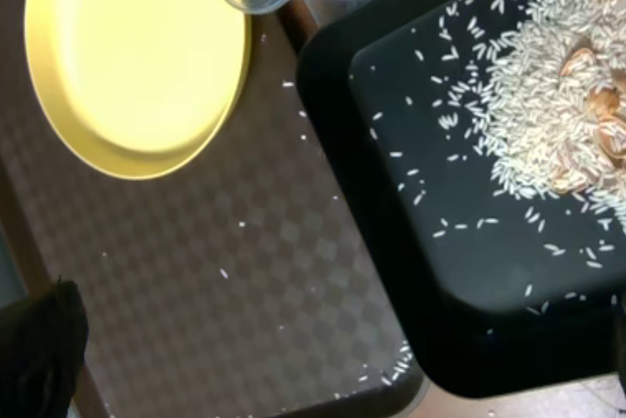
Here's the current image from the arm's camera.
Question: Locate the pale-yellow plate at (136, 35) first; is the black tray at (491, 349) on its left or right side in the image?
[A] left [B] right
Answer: [B]

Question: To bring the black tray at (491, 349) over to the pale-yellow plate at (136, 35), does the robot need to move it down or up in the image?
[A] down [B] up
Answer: [B]

